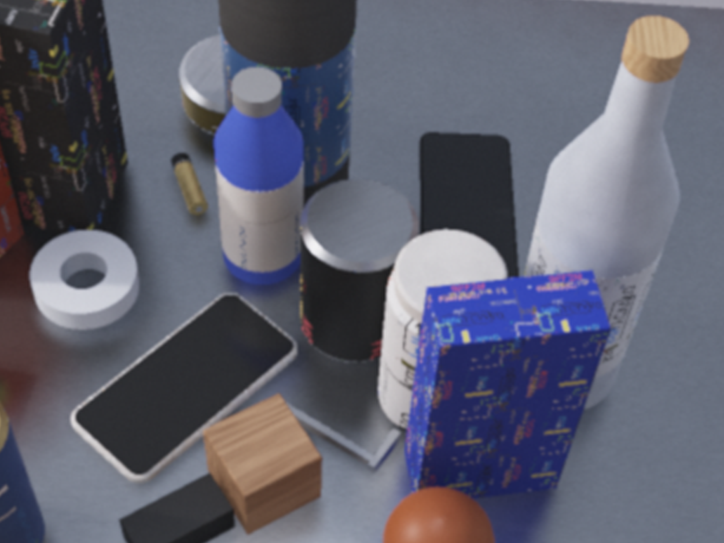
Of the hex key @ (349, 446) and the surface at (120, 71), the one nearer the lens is the hex key @ (349, 446).
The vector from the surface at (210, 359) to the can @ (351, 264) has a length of 5.3in.
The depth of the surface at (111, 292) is 35.5in.
